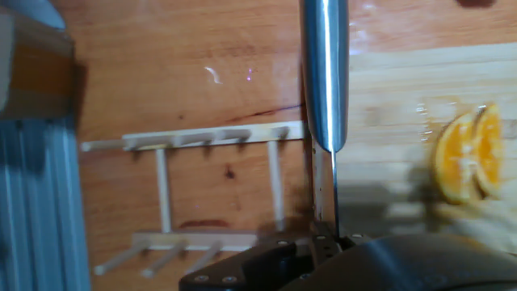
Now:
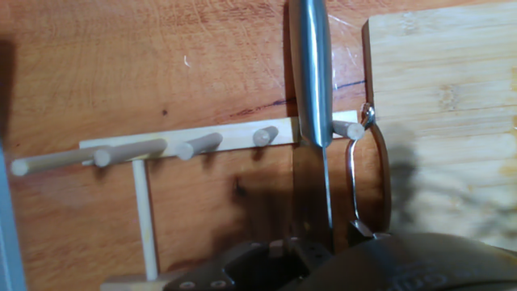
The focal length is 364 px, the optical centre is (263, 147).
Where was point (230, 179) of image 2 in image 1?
[223, 165]
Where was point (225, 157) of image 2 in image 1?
[220, 149]
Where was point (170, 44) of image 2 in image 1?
[186, 70]
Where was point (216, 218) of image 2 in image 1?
[211, 193]
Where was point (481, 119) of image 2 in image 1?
[395, 132]
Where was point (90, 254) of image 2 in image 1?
[128, 211]
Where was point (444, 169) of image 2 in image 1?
[368, 166]
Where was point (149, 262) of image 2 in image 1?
[165, 219]
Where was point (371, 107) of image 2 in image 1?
hidden
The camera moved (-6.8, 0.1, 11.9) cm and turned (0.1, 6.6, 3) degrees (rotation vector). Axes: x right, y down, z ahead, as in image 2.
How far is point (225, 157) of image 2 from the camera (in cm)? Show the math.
Same point in image 1: (220, 149)
Lens distortion: small
Without the rotation = (220, 149) rotated by (-0.1, -6.6, -3) degrees = (177, 153)
Disparity in x = 177 − 225 = -48 px
Pixels from centre = 177 − 263 = -86 px
Depth = (focal length × move right − pixels from centre × move ahead) ÷ disparity = (364 × (-6.8) − (-86) × 11.9) ÷ (-48) = (-2475.2 − (-1023.4)) ÷ (-48) = -1451.8 ÷ (-48) = 30.2 cm
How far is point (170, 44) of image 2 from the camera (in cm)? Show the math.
Same point in image 1: (186, 70)
Lens distortion: small
Without the rotation = (186, 70) rotated by (-0.1, -6.6, -3) degrees = (137, 74)
Disparity in x = 137 − 170 = -33 px
Pixels from centre = 137 − 263 = -126 px
Depth = (focal length × move right − pixels from centre × move ahead) ÷ disparity = (364 × (-6.8) − (-126) × 11.9) ÷ (-33) = (-2475.2 − (-1499.4)) ÷ (-33) = -975.8 ÷ (-33) = 29.6 cm
